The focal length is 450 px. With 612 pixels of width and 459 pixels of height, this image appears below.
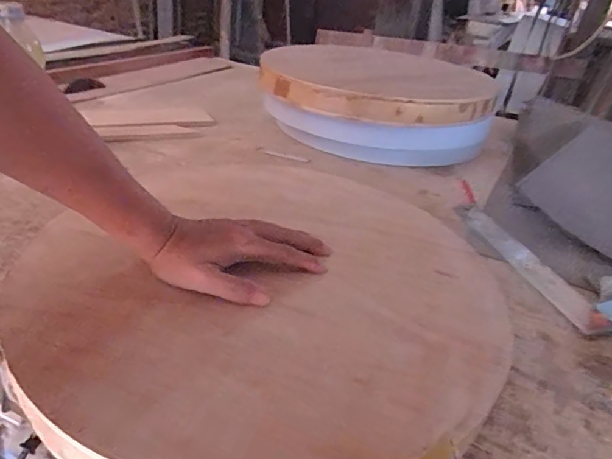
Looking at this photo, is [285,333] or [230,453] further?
[285,333]

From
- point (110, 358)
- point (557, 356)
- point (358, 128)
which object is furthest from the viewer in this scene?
point (358, 128)

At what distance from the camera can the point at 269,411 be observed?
12.82 inches

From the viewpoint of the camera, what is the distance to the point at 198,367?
35.4 centimetres

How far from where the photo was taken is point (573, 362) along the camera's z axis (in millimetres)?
468

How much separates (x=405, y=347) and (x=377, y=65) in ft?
2.590

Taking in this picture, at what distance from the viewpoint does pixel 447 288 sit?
473 millimetres

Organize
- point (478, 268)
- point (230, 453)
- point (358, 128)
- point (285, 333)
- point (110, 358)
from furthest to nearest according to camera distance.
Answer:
point (358, 128)
point (478, 268)
point (285, 333)
point (110, 358)
point (230, 453)

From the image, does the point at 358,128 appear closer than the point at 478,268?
No

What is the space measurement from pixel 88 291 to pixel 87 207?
0.278 feet

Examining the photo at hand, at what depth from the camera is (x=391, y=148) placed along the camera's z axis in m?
0.822

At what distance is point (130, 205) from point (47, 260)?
12.5cm

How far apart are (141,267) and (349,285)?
0.686 ft

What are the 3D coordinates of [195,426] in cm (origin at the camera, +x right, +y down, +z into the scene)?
(-7.6, 13.5, 31.0)

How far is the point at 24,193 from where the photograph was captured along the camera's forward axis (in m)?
0.669

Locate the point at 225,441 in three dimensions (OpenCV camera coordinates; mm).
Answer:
(-54, 142, 302)

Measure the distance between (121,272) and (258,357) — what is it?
173 millimetres

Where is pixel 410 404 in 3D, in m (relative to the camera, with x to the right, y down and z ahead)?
(0.079, 0.132, 0.344)

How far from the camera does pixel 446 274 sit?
495mm

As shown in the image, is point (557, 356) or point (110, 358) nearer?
point (110, 358)

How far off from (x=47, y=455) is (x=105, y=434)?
1070 mm

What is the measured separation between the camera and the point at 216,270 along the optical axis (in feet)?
1.369

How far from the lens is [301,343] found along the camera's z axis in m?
0.384
